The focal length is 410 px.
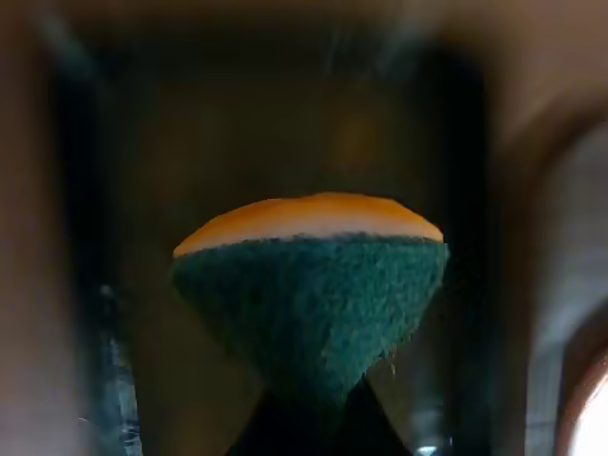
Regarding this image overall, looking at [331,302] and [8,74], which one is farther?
[8,74]

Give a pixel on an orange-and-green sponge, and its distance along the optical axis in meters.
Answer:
(310,294), 0.069 meters

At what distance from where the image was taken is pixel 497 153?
0.796 ft

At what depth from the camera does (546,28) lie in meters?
0.244

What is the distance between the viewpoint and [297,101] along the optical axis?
8.89 inches

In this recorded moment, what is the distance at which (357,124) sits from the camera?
23.1 centimetres

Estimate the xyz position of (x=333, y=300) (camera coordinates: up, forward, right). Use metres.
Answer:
(-0.012, 0.070, 0.005)

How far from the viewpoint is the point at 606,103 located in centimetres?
25.1

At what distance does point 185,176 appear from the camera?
221mm

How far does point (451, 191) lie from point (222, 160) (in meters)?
0.133

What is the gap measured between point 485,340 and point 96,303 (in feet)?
0.737

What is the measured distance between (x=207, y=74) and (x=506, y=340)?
0.235 m

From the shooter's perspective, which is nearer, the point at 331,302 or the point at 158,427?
the point at 331,302

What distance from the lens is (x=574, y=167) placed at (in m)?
0.250

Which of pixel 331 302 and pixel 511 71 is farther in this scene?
pixel 511 71

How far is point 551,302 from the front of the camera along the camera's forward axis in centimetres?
25.3

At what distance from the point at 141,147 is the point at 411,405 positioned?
21.3 centimetres

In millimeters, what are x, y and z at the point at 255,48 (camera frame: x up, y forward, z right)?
(96, 222, -26)
